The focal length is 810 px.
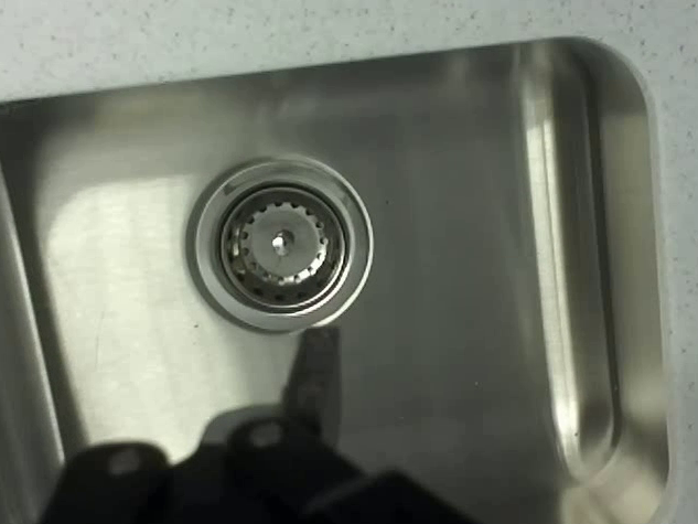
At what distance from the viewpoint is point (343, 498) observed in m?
0.095

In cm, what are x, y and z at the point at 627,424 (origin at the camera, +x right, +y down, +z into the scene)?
(17.6, 10.2, 50.2)

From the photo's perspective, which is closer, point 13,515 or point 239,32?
point 239,32

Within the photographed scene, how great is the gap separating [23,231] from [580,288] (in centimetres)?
35.3

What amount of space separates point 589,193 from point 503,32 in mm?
165

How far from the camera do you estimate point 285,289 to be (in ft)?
1.836

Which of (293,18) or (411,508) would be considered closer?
(411,508)

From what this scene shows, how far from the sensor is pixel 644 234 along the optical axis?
1.365ft

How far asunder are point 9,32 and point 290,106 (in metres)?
0.195

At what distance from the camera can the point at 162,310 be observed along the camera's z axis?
544mm

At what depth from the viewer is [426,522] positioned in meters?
0.090

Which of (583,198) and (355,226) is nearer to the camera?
(583,198)

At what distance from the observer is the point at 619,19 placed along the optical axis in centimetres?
37.0

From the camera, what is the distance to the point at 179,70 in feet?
1.198

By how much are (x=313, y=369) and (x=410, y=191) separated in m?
0.406

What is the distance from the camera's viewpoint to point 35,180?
51.2 centimetres

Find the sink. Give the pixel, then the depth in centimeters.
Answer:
(439, 293), 54.9 centimeters

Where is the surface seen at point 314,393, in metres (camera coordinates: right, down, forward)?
(-0.005, 0.021, 0.130)
